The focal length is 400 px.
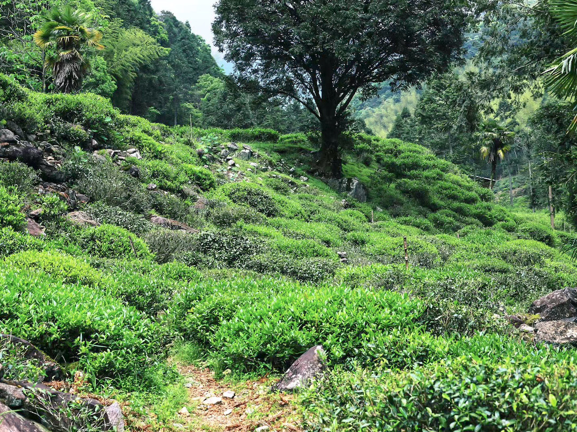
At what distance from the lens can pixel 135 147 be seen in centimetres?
1636

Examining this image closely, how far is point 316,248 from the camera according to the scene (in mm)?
12133

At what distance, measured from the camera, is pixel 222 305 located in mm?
5762

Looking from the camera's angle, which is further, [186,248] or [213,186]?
[213,186]

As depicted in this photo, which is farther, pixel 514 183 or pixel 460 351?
pixel 514 183

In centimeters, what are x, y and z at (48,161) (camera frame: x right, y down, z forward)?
(-711, -162, 1189)

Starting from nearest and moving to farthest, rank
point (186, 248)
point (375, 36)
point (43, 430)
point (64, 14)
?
point (43, 430)
point (186, 248)
point (64, 14)
point (375, 36)

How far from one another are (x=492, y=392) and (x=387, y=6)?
20.3 meters

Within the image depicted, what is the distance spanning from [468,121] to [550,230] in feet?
36.7

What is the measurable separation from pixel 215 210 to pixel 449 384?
12.1m

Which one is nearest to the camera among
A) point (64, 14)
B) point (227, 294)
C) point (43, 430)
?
point (43, 430)

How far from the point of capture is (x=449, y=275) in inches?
319

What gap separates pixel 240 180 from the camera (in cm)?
1936

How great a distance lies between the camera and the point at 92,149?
567 inches

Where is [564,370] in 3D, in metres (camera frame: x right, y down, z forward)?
(1.88, 1.05, 2.74)

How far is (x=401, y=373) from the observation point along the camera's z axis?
3.25m

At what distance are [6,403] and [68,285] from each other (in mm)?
3151

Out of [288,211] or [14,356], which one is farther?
[288,211]

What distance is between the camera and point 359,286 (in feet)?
21.5

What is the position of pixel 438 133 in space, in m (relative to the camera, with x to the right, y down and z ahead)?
(18.05, -9.97, 48.22)

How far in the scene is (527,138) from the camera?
136ft

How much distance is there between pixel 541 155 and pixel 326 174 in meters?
11.1

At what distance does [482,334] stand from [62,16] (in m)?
18.9
